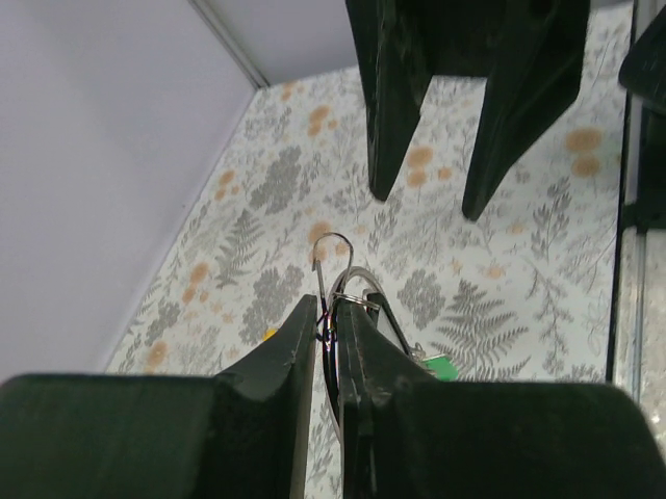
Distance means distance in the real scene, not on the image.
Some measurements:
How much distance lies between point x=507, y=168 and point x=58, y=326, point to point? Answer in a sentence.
They're about 72.5 cm apart.
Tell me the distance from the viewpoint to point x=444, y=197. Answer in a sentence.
Its depth is about 52.6 cm.
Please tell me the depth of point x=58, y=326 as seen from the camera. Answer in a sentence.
The depth is 65.1 cm.
